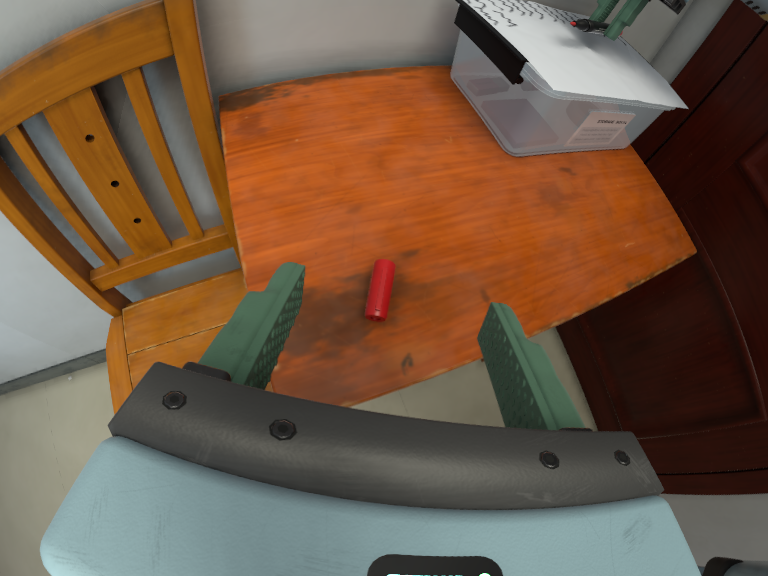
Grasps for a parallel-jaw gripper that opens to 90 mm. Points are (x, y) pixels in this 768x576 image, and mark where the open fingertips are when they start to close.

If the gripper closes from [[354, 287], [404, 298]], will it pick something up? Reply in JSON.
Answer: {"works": true}

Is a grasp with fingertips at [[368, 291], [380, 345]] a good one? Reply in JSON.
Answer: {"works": false, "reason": "finger_hits_object"}

